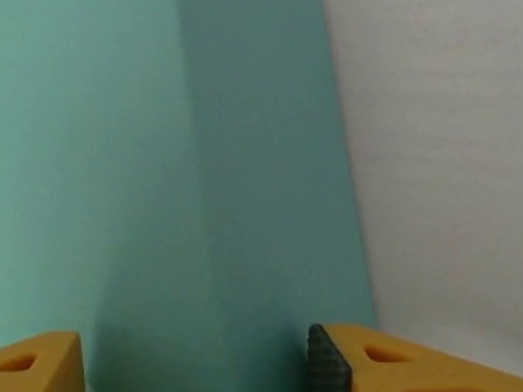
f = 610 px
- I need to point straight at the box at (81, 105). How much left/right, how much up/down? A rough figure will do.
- 2 centimeters left, 4 centimeters up
